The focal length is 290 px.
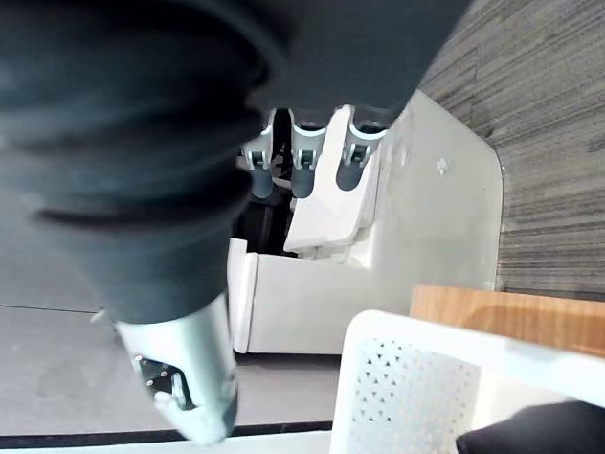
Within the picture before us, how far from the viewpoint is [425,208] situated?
1.962ft

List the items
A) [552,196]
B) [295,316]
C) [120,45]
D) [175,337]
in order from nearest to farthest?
[120,45] → [175,337] → [295,316] → [552,196]

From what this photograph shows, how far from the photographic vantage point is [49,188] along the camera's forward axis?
4.4 centimetres

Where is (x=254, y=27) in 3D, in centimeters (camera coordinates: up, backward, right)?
(2.9, -4.3, -0.7)

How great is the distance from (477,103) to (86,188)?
43.65 inches

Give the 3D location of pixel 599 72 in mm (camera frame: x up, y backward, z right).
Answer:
(335, -636, 643)

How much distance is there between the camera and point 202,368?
6.9 centimetres

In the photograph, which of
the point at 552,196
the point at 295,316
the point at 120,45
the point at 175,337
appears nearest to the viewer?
the point at 120,45

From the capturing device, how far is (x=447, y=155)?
0.654 meters

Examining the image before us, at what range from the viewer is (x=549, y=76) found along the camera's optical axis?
28.89 inches

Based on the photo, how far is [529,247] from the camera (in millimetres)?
727

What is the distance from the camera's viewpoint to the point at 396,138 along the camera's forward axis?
0.606m

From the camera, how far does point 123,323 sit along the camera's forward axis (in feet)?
0.194

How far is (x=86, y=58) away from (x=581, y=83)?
0.962 m

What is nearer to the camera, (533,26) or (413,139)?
(413,139)

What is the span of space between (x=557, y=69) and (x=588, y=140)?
0.208 metres

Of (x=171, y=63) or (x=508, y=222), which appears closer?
(x=171, y=63)

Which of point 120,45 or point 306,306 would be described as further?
point 306,306

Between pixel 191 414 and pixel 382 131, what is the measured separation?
128 millimetres

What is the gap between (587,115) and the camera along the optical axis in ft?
2.136

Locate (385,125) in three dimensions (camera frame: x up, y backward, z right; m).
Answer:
(0.042, -0.123, 0.034)

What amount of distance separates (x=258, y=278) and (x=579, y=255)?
68.5 cm
